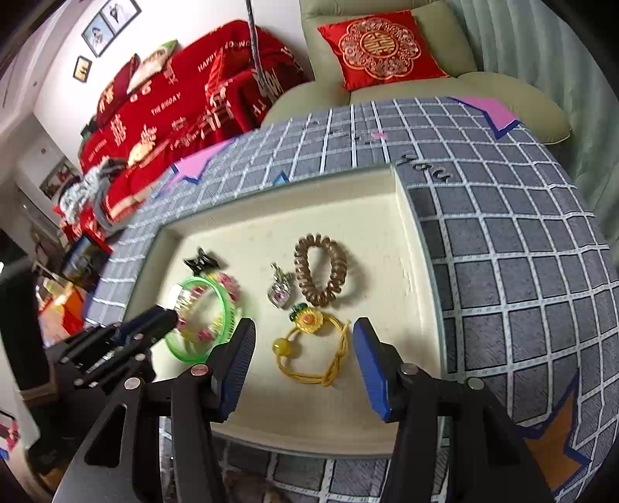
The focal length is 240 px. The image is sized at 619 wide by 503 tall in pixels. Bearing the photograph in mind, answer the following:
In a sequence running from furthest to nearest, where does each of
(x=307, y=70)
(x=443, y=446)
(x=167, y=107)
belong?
(x=167, y=107) → (x=307, y=70) → (x=443, y=446)

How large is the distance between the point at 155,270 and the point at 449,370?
1.040 ft

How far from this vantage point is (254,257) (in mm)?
222

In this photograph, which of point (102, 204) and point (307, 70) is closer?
point (307, 70)

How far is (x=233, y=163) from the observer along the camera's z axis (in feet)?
1.193

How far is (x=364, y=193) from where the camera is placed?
0.693ft

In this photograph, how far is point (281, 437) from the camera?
0.127 metres

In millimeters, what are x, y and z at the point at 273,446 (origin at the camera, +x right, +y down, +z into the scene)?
(-16, 99, 101)

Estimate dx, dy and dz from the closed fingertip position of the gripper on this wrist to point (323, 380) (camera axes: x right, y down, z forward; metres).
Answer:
(0.012, 0.038, 0.011)

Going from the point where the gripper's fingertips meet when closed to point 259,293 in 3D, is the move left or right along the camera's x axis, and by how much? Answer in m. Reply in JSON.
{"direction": "left", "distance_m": 0.038}

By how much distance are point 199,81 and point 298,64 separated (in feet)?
2.039

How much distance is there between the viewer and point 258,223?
24.7cm

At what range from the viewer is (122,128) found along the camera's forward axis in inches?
51.80

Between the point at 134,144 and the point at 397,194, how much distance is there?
6.923 ft

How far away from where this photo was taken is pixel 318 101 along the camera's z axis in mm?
580

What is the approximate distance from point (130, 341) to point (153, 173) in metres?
1.240

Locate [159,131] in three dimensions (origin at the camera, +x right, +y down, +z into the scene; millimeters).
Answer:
(-1055, -975, 1311)

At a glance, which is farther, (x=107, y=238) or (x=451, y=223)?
(x=107, y=238)

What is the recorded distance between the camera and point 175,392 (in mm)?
62

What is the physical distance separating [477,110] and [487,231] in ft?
0.902

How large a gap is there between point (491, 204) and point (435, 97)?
27.9 centimetres

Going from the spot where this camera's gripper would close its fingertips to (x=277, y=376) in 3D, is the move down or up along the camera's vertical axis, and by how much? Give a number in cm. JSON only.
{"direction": "down", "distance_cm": 4.3}

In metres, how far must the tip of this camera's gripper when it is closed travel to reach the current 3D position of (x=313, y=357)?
0.037

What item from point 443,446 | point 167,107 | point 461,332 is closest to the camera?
point 443,446

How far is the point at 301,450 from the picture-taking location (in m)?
0.096

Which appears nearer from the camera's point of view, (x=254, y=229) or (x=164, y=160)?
(x=254, y=229)

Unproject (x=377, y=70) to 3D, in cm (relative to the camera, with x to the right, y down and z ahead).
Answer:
(26.8, -69.8, 61.2)
